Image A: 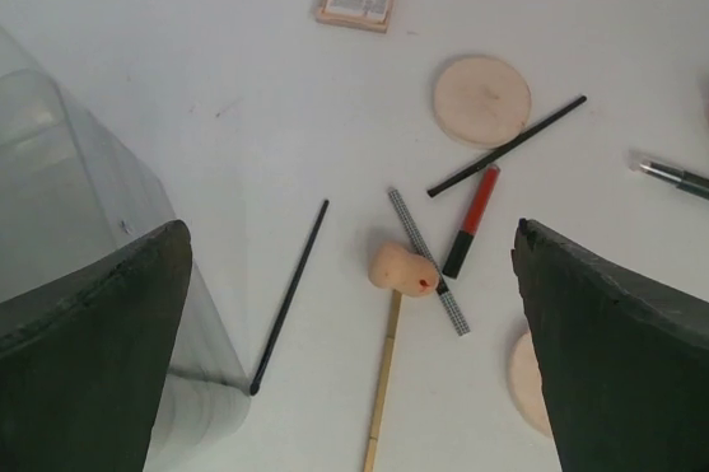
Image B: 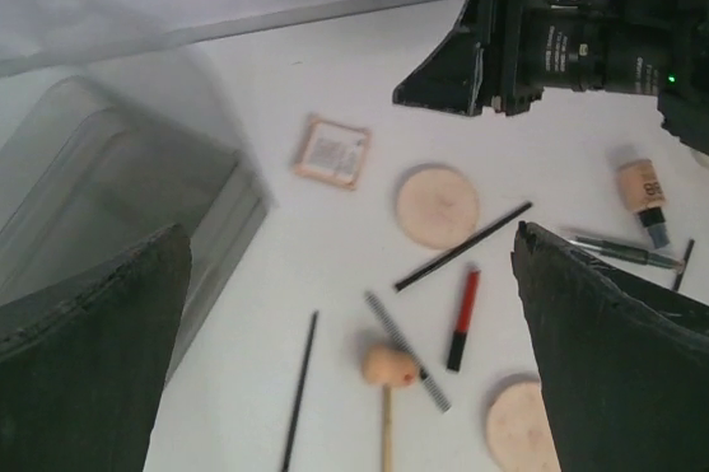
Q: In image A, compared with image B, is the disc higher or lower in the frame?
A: Higher
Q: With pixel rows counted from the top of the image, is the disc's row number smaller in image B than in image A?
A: No
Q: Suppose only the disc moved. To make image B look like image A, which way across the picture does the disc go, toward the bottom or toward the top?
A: Toward the top
